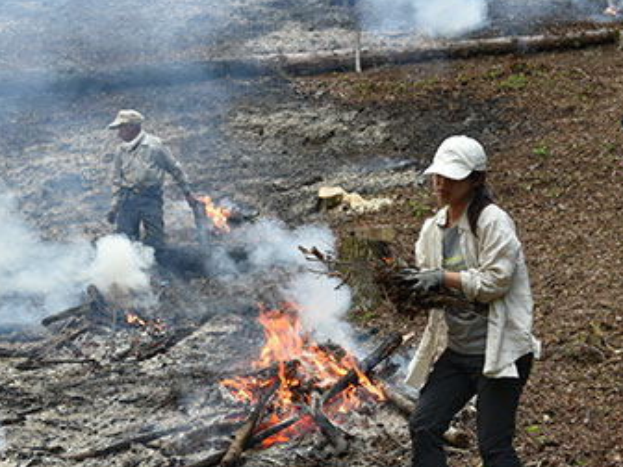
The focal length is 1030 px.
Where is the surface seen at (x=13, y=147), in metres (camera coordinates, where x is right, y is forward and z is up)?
(-4.20, 14.42, 1.22)

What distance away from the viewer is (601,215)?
1072cm

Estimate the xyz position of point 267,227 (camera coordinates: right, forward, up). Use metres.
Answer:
(-0.50, 11.76, 0.07)

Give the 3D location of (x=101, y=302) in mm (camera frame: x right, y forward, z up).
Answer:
(-1949, 9483, -643)

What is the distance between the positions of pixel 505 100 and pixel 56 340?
7891 mm

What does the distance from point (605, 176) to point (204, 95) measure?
6620 millimetres

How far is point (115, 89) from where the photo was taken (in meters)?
16.1

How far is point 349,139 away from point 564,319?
6226 millimetres

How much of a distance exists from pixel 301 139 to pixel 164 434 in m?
7.62

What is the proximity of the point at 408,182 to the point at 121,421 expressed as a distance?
6023mm

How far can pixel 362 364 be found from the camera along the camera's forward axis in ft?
25.2

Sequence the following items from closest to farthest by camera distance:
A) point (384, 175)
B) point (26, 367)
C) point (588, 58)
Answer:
point (26, 367)
point (384, 175)
point (588, 58)

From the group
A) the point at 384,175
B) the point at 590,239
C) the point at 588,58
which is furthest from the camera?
the point at 588,58

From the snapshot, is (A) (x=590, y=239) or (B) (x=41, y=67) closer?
(A) (x=590, y=239)

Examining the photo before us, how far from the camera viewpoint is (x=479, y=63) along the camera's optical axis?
15948 mm

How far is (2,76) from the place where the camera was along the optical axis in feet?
52.3

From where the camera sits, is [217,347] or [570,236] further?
[570,236]

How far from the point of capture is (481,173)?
4581 mm

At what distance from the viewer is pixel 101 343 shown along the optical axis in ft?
29.4

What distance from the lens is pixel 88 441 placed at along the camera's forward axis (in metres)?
7.21

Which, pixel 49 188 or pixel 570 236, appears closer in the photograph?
pixel 570 236

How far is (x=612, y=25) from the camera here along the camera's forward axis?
54.9ft

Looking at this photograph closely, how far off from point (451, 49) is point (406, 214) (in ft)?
17.8
